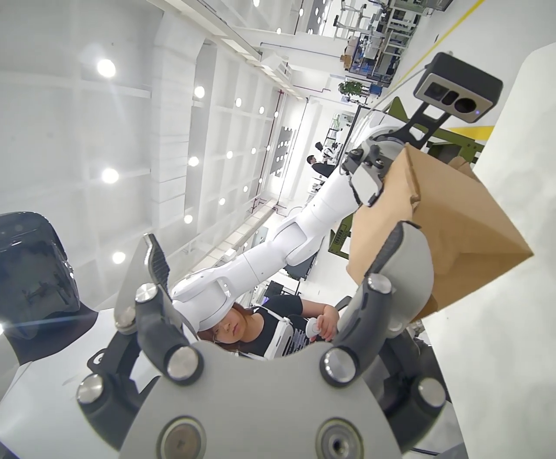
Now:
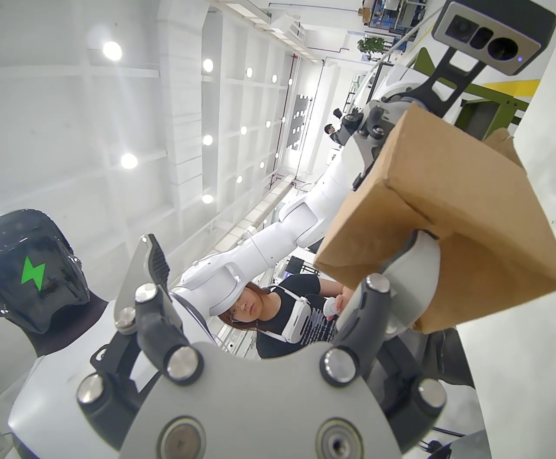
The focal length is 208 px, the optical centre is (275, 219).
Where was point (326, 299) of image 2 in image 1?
[308, 319]
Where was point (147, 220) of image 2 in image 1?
[123, 237]
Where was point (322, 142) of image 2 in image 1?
[303, 171]
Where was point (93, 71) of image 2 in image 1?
[84, 85]
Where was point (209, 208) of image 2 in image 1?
[189, 228]
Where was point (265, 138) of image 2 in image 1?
[250, 163]
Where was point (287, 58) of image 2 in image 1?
[274, 93]
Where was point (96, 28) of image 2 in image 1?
[92, 45]
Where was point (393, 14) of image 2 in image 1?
[371, 62]
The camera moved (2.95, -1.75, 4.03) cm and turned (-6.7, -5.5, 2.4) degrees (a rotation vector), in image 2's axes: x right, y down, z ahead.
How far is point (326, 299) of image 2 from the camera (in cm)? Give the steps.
Match in image 1: (308, 319)
Lens distortion: small
Without the rotation = (308, 319) rotated by (6.7, 5.5, -2.4) degrees = (330, 290)
Shift in y = 290 − 299 = -9 px, too small to triangulate
Depth by eye ≈ 85.4 cm
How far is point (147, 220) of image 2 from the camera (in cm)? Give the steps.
Match in image 1: (123, 237)
Lens distortion: too large to triangulate
Depth by eye ≈ 402.6 cm
